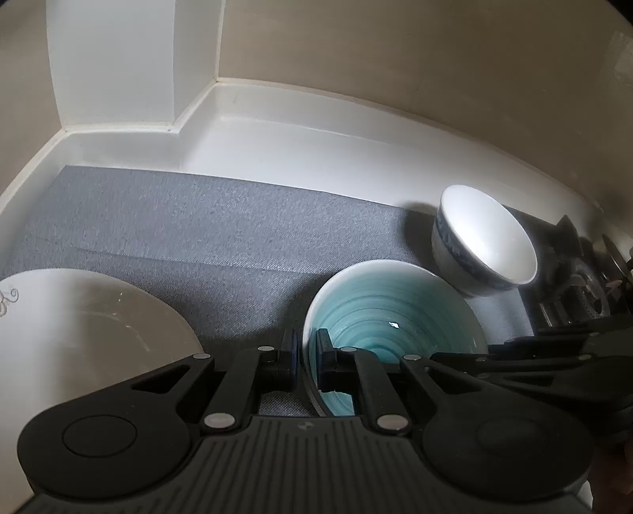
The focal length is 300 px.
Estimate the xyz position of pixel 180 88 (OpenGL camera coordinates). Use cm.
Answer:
(-11.4, 15.5, -20.5)

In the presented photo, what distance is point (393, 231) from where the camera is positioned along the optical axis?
10.23 inches

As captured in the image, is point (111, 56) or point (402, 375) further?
point (111, 56)

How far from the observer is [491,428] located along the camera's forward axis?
0.164ft

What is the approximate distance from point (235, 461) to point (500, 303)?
10.98 inches

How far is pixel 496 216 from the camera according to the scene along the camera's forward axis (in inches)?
10.09

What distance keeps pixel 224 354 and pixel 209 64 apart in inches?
11.78

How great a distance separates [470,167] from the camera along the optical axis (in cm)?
40.0

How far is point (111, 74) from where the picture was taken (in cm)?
16.2

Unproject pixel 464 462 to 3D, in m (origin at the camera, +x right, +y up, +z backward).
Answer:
(0.030, -0.039, -0.042)

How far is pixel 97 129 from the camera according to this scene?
0.655ft

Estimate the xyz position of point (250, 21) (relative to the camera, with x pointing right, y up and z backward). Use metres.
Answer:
(-0.070, 0.283, -0.247)

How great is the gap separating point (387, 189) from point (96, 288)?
294 millimetres

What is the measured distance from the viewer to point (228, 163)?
285mm

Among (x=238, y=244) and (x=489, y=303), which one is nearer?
(x=238, y=244)

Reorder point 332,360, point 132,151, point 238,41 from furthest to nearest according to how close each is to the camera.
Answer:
point 238,41 > point 132,151 > point 332,360

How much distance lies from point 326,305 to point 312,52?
1.000 feet

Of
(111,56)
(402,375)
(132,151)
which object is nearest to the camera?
(402,375)

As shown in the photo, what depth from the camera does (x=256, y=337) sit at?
18.0cm

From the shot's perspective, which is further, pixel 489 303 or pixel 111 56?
pixel 489 303

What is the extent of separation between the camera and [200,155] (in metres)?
0.284

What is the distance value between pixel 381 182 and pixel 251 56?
0.732ft

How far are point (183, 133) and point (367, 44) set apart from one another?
0.240 m
